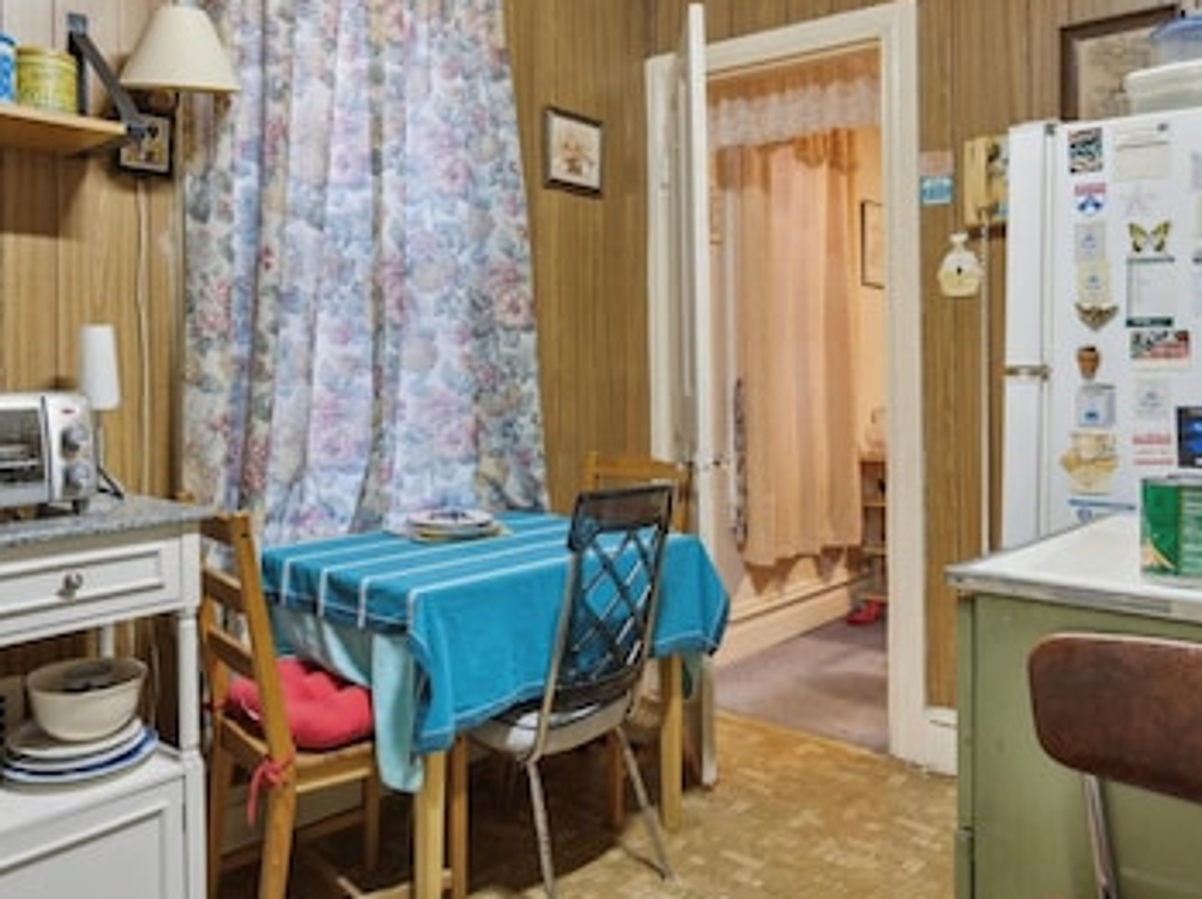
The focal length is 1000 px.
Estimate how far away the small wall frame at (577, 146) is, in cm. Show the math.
Opposite edges: (573, 112), (573, 193)
True size ≈ 27.2 cm
Size in pixels = 193 - 112 = 81 px
Depth = focal length · true size / size in pixels = 1000 · 27.2 / 81 = 335.8 cm
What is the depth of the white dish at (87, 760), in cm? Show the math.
Opposite edges: (0, 758), (156, 752)
True size ≈ 27.9 cm
Size in pixels = √((156 - 0)² + (758 - 752)²) = 156 px
Depth = focal length · true size / size in pixels = 1000 · 27.9 / 156 = 178.8 cm
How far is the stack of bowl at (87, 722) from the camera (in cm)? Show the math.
Opposite edges: (0, 742), (157, 742)
True size ≈ 28.3 cm
Size in pixels = 157 - 0 = 157 px
Depth = focal length · true size / size in pixels = 1000 · 28.3 / 157 = 180.3 cm
